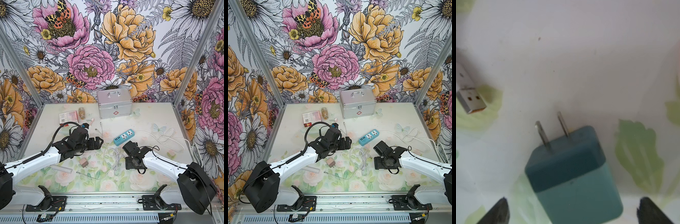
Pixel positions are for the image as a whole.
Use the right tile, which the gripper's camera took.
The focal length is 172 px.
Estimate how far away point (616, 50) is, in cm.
10.0
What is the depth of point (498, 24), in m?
0.097
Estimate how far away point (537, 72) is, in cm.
10.3
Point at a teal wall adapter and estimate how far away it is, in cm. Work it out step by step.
Location: (572, 180)
Edge pixels: (531, 187), (606, 159)
Size in pixels = sqrt((606 - 531)^2 + (187 - 159)^2) = 80 px
Physical size: about 4.2 cm
Depth = focal length * physical size / size in pixels = 172 * 4.2 / 80 = 9.0 cm
